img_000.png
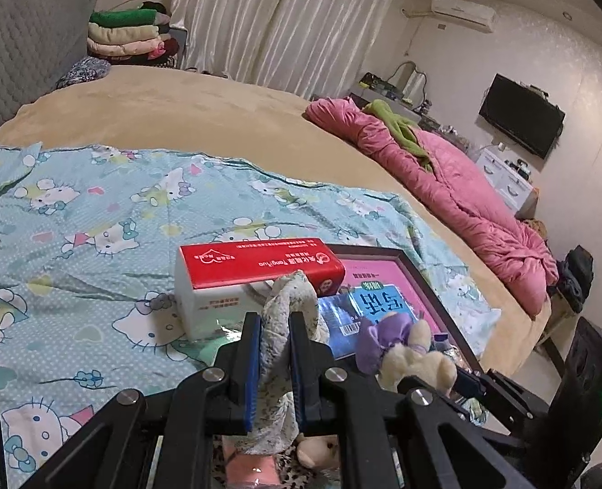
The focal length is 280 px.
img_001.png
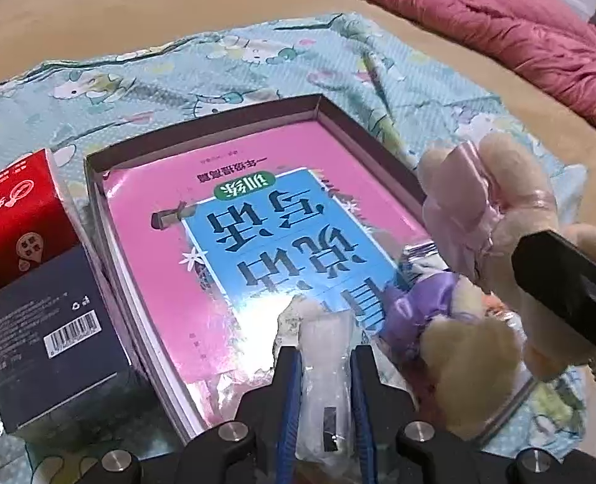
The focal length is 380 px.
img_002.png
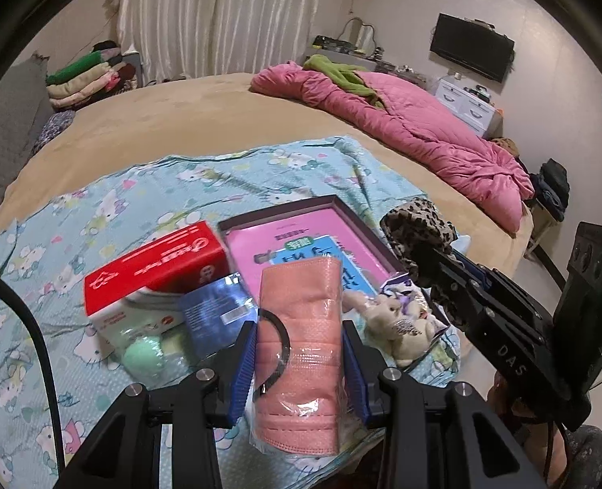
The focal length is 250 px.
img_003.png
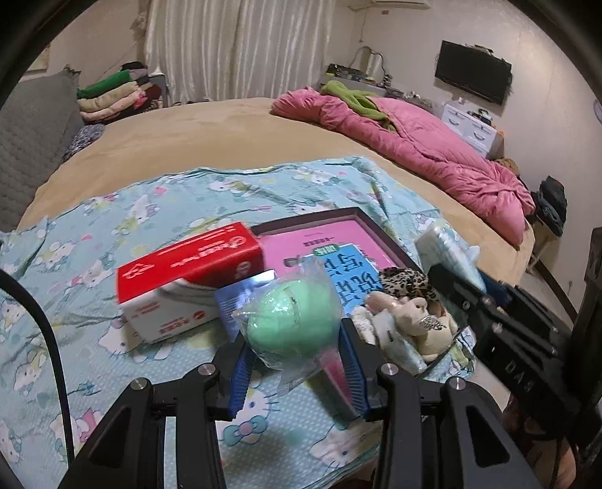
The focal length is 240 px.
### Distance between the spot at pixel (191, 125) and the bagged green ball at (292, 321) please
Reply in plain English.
Roughly 109.1 centimeters.

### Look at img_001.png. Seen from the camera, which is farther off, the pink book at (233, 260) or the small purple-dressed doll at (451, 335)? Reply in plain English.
The farther one is the pink book.

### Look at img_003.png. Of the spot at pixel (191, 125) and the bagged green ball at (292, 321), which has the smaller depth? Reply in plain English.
The closer one is the bagged green ball at (292, 321).

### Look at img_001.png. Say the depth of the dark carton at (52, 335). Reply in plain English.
About 14.2 centimeters.

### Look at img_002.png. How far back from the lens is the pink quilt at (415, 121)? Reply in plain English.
76.8 centimeters, roughly.

